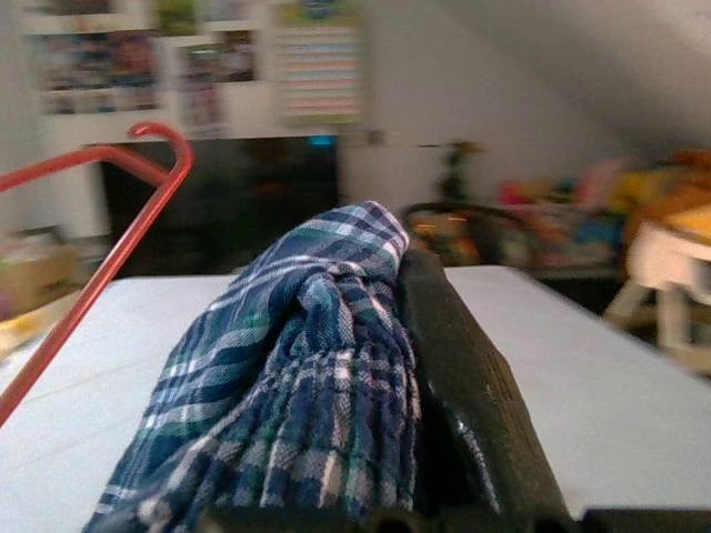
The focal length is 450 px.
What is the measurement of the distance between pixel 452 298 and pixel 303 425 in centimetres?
3.4

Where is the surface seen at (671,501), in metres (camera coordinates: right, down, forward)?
(0.214, 0.162, 0.302)

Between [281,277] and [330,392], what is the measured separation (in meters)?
0.023

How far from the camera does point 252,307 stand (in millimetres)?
74

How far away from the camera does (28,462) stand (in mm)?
347

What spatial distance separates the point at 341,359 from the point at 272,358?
0.012m

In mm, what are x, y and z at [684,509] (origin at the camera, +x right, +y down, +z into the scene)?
(53, 40, 72)

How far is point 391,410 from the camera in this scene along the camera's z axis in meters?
0.064

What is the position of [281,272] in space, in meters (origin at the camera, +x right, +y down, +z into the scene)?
(-0.013, 0.002, 0.079)

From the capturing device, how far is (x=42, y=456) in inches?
13.89

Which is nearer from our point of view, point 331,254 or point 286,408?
point 286,408

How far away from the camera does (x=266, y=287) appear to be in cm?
7.7

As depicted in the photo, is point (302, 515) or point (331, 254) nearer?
point (302, 515)

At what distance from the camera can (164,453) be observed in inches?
2.73

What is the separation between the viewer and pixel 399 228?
4.60 inches

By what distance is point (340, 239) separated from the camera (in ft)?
0.306

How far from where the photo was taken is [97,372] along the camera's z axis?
48.5 cm

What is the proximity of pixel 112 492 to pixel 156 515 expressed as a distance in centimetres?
1.1

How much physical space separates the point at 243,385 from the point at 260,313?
0.037 feet

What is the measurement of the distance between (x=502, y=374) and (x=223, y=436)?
0.141ft
